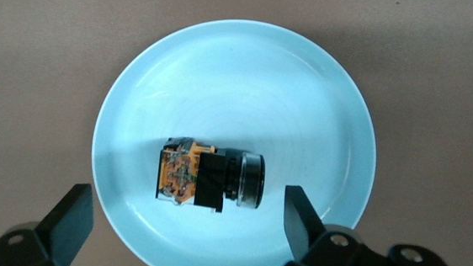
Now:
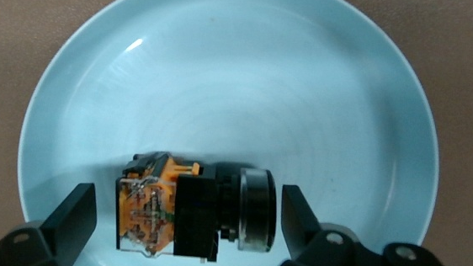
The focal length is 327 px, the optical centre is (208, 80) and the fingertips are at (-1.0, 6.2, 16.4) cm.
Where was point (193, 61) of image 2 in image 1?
[215, 76]
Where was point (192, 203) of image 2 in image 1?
[209, 170]
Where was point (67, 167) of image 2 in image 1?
[122, 143]
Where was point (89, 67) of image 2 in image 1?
[145, 75]
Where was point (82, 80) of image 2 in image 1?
[139, 84]
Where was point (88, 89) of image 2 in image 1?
[142, 90]
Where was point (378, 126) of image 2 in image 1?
[338, 128]
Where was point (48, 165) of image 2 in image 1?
[110, 141]
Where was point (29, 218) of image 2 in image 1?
[95, 176]
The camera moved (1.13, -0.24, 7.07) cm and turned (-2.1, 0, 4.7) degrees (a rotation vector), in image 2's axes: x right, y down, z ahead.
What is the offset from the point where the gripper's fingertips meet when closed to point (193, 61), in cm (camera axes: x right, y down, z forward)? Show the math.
Match in image 1: (215, 76)
Lens distortion: small
With the camera's turn undone = (215, 76) rotated by (2.1, 0, -4.7) degrees = (214, 63)
Disparity in x = 214 - 193 = 21 px
Pixels from centre = 214 - 208 = 6 px
Depth = (focal length · move right - pixels from centre · move ahead) / disparity = (327 · 1.13 - 6 · 7.07) / 21 = (369.51 - 42.42) / 21 = 327.09 / 21 = 15.6 cm
Right of the camera = (x - centre x) · depth / focal length = (193 - 208) · 15.6 / 327 = -0.7 cm
Down from the camera = (y - centre y) · depth / focal length = (61 - 80) · 15.6 / 327 = -0.9 cm
Offset = (right, down, depth) - fingertips = (-0.7, -0.9, 15.6) - (-1.0, 6.2, 16.4) = (0.3, -7.1, -0.8) cm
Is that point where the fingertips would close? no
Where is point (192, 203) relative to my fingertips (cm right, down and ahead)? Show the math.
Match in image 1: (209, 170)
Lens distortion: small
With the camera's turn undone = (209, 170) rotated by (2.1, 0, -4.7) degrees = (216, 157)
Disparity in y = 157 - 203 = -46 px
Pixels from centre = 157 - 80 = 77 px
Depth = (focal length · move down - pixels from centre · move ahead) / disparity = (327 · (-0.24) - 77 · 7.07) / (-46) = (-78.48 - 544.39) / (-46) = -622.87 / (-46) = 13.5 cm
Right of the camera = (x - centre x) · depth / focal length = (192 - 208) · 13.5 / 327 = -0.7 cm
Down from the camera = (y - centre y) · depth / focal length = (203 - 80) · 13.5 / 327 = 5.1 cm
Offset = (right, down, depth) - fingertips = (-0.7, 5.1, 13.5) - (-1.0, 6.2, 16.4) = (0.3, -1.1, -2.9) cm
Is that point where the fingertips would close? maybe
